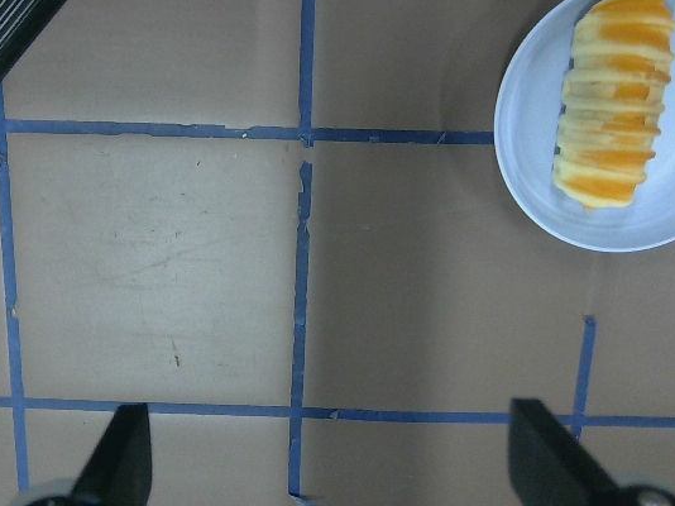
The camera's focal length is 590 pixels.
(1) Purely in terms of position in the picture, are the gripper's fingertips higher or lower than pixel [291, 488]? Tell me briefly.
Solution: In the picture, the gripper's fingertips appear higher than pixel [291, 488].
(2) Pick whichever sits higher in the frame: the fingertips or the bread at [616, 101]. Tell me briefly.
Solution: In the frame, the bread at [616, 101] appears higher than the fingertips.
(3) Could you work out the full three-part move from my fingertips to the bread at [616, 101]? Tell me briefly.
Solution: Roughly 21.4 centimetres right, 10.0 centimetres up and 25.1 centimetres forward.
